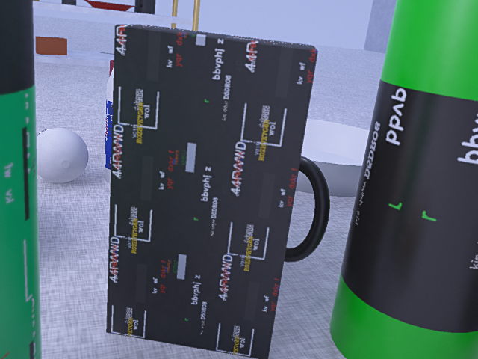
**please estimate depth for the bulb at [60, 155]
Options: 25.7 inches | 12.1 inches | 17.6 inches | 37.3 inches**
17.6 inches

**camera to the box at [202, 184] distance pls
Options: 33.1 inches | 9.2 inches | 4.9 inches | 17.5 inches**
9.2 inches

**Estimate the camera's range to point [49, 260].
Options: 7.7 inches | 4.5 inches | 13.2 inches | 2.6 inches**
13.2 inches

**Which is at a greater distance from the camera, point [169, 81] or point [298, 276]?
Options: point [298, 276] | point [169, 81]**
point [298, 276]

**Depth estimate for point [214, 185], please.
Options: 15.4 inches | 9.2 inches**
9.2 inches

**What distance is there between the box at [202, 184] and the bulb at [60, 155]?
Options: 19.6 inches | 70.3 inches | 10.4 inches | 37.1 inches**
10.4 inches

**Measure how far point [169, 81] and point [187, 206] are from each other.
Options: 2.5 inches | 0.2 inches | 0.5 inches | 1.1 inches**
2.5 inches

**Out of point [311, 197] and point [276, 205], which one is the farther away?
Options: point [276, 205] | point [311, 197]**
point [311, 197]

